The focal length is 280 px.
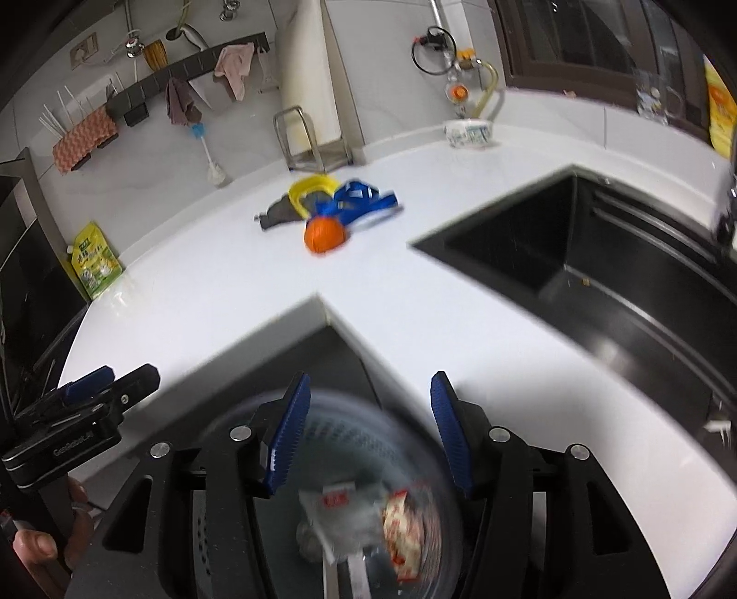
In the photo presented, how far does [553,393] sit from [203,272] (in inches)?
15.98

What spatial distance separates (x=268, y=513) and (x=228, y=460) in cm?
34.3

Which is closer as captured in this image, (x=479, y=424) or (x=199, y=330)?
(x=479, y=424)

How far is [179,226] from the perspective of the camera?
0.591 metres

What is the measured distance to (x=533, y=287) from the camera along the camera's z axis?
16.47 inches

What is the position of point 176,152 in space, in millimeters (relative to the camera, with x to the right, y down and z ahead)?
(-480, -400, 491)

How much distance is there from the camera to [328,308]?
232 mm

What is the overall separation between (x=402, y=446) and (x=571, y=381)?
131mm

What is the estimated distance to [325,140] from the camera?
467 mm

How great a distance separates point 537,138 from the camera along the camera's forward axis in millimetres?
456

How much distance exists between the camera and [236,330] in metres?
0.229

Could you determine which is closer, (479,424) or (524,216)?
(479,424)

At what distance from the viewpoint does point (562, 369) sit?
0.137 metres

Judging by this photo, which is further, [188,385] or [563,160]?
[563,160]

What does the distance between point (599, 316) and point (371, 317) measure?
16.70 inches

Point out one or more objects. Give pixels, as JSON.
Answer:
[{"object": "clear wrapper", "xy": [341, 502]}]

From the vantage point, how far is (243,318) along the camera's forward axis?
239 millimetres

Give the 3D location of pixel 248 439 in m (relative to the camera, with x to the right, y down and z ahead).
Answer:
(-0.036, 0.037, 0.073)
